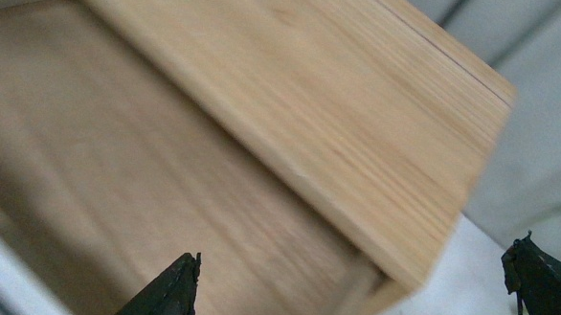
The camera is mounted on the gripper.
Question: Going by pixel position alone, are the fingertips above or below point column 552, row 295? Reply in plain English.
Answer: In the camera image, the fingertips are above point column 552, row 295.

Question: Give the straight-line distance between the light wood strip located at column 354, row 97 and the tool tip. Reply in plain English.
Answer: That's about 155 millimeters.

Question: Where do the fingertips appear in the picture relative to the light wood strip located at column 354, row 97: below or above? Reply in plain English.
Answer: The fingertips appear below the light wood strip located at column 354, row 97 in the picture.

